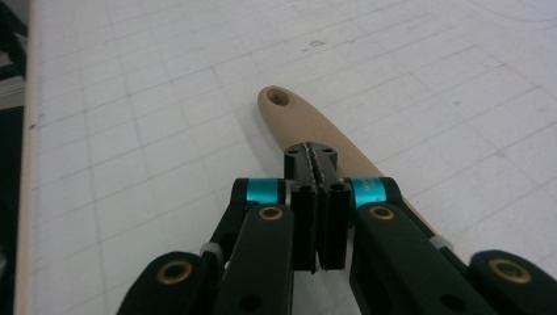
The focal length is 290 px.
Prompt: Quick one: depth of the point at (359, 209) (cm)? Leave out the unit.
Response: 7.1

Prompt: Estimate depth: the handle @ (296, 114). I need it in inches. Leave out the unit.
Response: 4.5

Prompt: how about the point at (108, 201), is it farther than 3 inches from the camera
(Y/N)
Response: Y

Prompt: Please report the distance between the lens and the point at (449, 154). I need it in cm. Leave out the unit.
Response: 12.3

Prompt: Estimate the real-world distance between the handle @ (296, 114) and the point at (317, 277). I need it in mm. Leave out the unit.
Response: 60

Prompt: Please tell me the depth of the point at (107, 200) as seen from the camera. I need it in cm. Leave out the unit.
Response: 12.1

